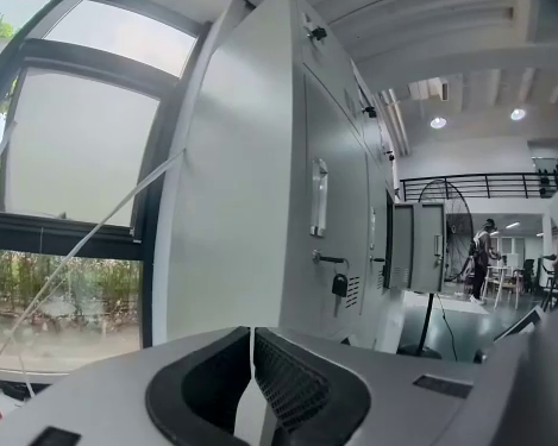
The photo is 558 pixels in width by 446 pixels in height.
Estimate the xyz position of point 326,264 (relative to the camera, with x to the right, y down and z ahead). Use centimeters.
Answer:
(6.9, 5.9, 25.2)

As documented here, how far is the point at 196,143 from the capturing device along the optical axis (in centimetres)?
42.7

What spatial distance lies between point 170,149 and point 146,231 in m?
0.378

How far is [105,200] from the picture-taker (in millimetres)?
571

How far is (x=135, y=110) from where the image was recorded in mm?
644

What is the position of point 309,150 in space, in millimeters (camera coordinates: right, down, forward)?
(42, -95, 230)

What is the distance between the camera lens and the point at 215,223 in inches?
11.26

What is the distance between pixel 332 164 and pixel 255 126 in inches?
5.24

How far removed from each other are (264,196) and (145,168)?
0.752 m

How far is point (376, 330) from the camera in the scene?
0.591 meters

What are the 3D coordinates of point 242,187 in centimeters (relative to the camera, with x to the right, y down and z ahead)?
(-5.1, -5.1, 24.9)

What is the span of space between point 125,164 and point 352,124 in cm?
90.6

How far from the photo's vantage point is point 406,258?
78.6 cm

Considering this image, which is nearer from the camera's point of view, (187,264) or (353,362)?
(353,362)

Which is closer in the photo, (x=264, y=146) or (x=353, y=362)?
(x=353, y=362)

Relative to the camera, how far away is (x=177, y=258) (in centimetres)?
39.8

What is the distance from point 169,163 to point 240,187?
1.196 feet

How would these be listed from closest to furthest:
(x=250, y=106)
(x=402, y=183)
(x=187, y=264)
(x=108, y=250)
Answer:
(x=250, y=106), (x=187, y=264), (x=108, y=250), (x=402, y=183)

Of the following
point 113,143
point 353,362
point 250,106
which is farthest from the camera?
point 113,143

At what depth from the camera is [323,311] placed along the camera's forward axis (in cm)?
24.6

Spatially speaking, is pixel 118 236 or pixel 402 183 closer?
pixel 118 236

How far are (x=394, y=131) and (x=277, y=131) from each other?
6448 mm

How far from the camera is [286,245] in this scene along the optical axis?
0.184m
